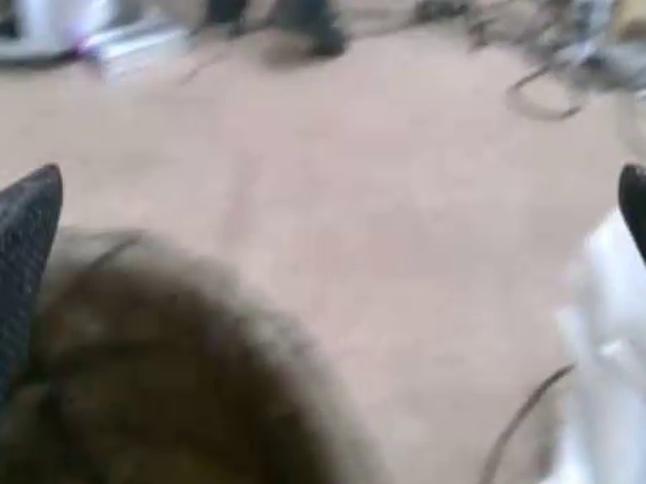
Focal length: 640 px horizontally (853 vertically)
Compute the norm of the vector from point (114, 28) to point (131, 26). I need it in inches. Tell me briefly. Point (114, 28) and point (131, 26) sit about 1.8in from each other.
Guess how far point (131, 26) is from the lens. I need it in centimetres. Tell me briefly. In camera coordinates, point (131, 26) has a depth of 157.6cm.
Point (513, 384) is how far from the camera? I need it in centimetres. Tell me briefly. Measured from the camera, point (513, 384) is 88.2cm away.
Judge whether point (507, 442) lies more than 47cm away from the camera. Yes.
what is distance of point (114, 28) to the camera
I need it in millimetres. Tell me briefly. The z-distance from the camera to point (114, 28) is 1545mm.
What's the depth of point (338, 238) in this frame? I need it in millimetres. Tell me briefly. Point (338, 238) has a depth from the camera of 1087mm.
